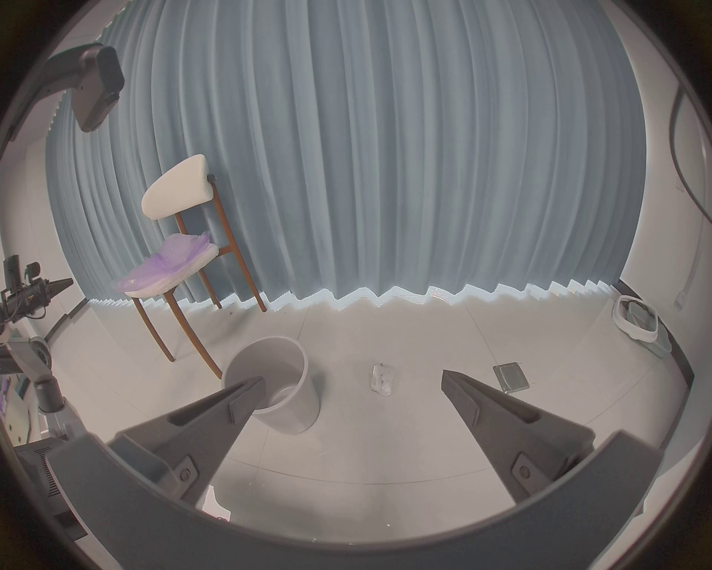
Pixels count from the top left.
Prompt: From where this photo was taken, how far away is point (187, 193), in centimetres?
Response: 50.5 centimetres

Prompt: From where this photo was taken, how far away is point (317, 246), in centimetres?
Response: 91.8 centimetres

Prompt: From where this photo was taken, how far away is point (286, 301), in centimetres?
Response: 107.1 centimetres

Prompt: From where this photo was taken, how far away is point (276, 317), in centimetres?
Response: 95.0 centimetres

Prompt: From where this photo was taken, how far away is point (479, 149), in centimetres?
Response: 55.8 centimetres

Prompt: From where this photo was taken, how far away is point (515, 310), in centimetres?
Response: 80.9 centimetres

